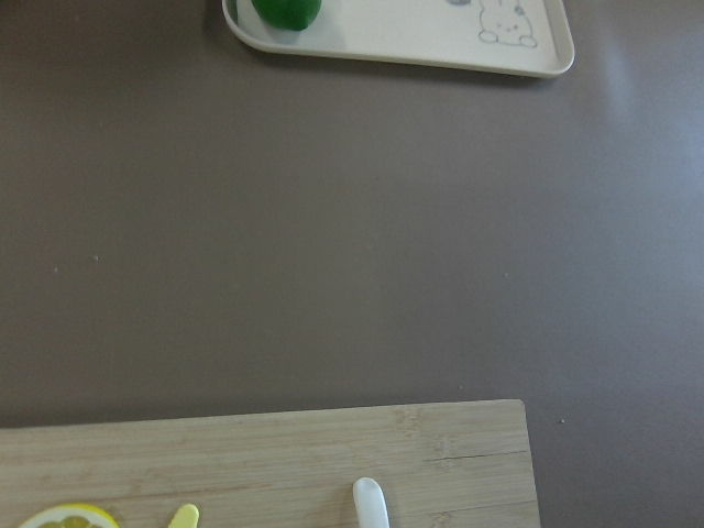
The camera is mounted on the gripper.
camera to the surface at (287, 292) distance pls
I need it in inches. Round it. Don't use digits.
Thirteen inches
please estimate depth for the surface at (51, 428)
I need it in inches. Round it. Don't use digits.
Eleven inches
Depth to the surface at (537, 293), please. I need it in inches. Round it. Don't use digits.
Fifteen inches
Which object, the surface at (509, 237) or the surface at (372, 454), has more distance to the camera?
The surface at (509, 237)
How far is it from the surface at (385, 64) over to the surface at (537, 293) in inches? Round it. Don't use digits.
Nine inches
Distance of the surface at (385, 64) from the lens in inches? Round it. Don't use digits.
Sixteen inches
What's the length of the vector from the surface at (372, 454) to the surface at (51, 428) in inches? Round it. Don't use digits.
Seven inches
